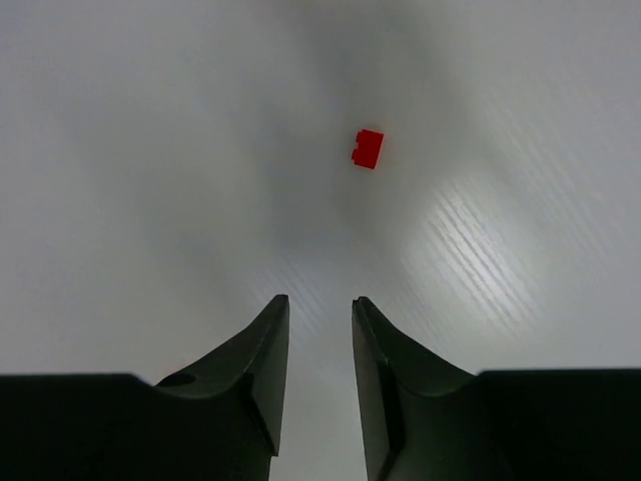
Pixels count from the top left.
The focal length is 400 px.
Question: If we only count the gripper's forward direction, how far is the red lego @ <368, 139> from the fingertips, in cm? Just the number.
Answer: 6.9

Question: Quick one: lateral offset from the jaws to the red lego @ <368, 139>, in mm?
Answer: 21 right

